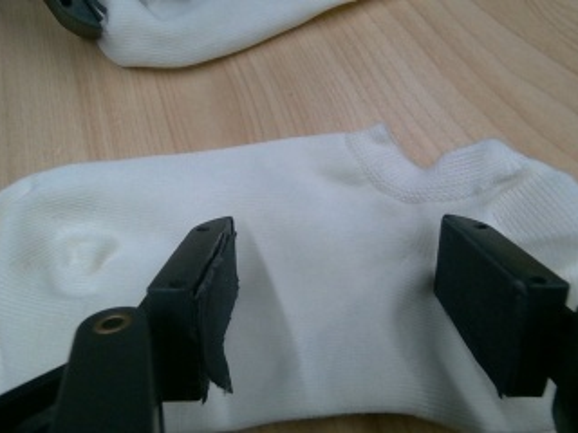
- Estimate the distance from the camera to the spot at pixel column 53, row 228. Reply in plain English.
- The spot at pixel column 53, row 228 sits about 10.2 cm away.
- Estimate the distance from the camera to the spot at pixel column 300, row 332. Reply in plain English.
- The spot at pixel column 300, row 332 sits about 8.9 cm away.
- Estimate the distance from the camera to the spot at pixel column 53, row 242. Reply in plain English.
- The spot at pixel column 53, row 242 sits about 10.1 cm away.
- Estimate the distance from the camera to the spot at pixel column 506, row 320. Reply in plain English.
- The spot at pixel column 506, row 320 sits about 6.5 cm away.
